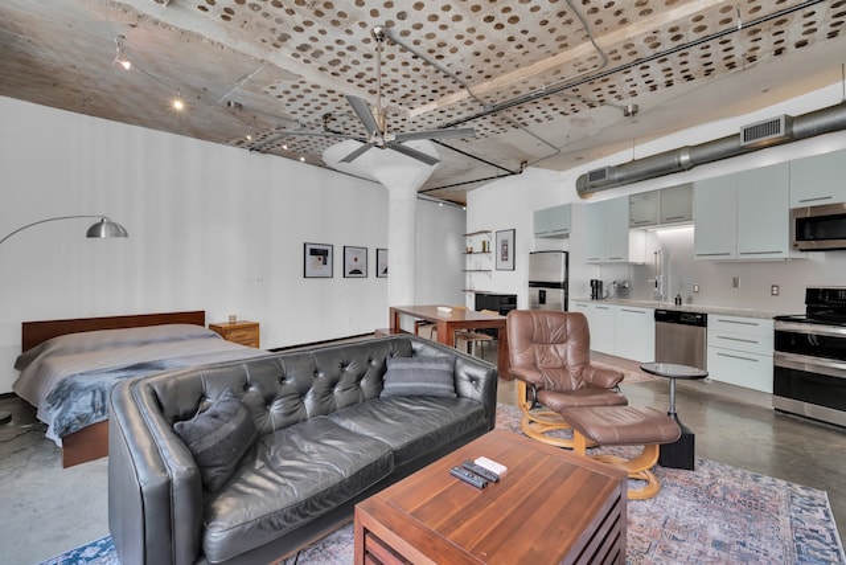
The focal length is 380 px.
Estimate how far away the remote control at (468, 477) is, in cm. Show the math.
Opposite edges: (450, 469), (487, 486)
Real size across the view ≈ 17.1 cm
Apparent size = √((487 − 450)² + (486 − 469)²) = 41 px
Depth = focal length × real size ÷ apparent size = 380 × 17.1 ÷ 41 = 158.5 cm
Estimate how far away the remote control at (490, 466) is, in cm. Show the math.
Opposite edges: (476, 458), (505, 472)
Real size across the view ≈ 14.7 cm
Apparent size = √((505 − 476)² + (472 − 458)²) = 32 px
Depth = focal length × real size ÷ apparent size = 380 × 14.7 ÷ 32 = 174.6 cm
